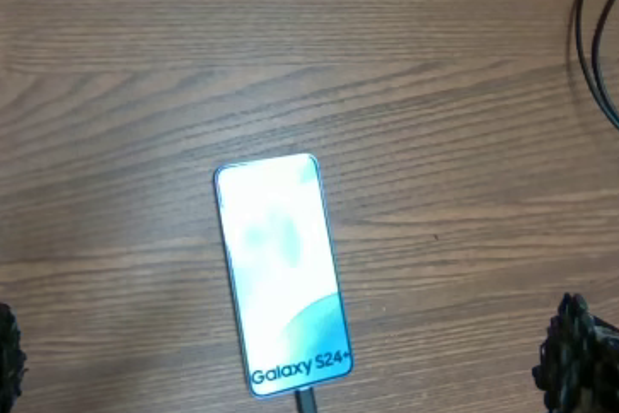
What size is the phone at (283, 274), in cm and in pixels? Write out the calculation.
Physical size ~ 15.7 cm
Edge pixels: (264, 160), (303, 387)
Size in pixels = sqrt((303 - 264)**2 + (387 - 160)**2) = 230 px
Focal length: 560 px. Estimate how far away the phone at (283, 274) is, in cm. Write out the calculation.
Depth = focal length * physical size / size in pixels = 560 * 15.7 / 230 = 38.2 cm
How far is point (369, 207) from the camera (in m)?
0.420
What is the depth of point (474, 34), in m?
0.472
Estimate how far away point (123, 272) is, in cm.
36.7
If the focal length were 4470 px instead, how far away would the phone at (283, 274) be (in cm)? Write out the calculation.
Depth = focal length * physical size / size in pixels = 4470 * 15.7 / 230 = 305.1 cm
